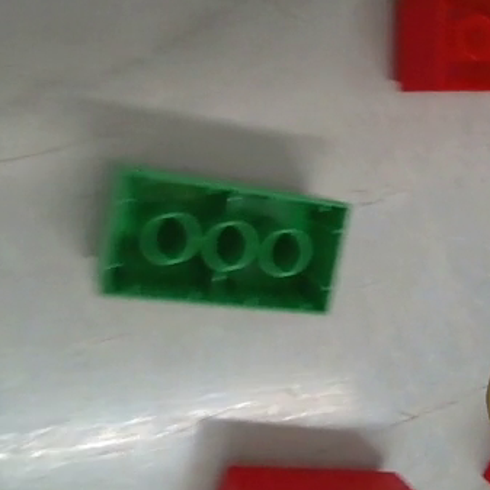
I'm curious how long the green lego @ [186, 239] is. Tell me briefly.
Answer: Somewhere around 6.3 centimetres.
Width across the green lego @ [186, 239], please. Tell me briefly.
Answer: Roughly 3.2 centimetres.
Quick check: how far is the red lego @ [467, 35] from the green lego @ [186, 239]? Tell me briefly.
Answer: roughly 10.1 centimetres
